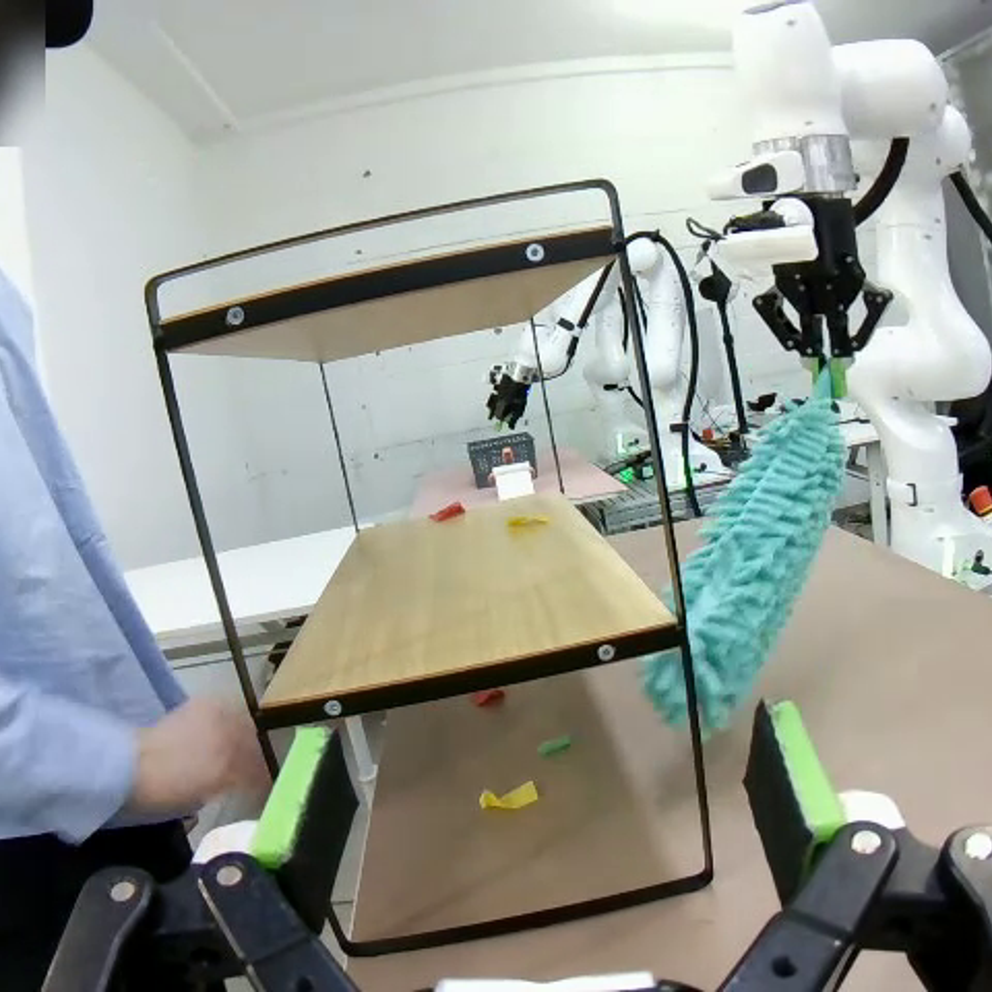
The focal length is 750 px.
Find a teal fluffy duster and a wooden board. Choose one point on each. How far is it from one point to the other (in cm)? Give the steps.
Teal fluffy duster: pixel (742, 579), depth ≈ 45.9 cm
Wooden board: pixel (468, 604), depth ≈ 41.9 cm
Difference in the image plane ≈ 17.4 cm
Depth difference = 45.9 − 41.9 = 4.0 cm
Total distance = √(difference in the image plane² + depth difference²) = √(17.4² + 4.0²) = 17.9 cm
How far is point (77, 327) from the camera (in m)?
1.96
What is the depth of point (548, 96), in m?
3.52
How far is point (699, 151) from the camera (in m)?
3.62
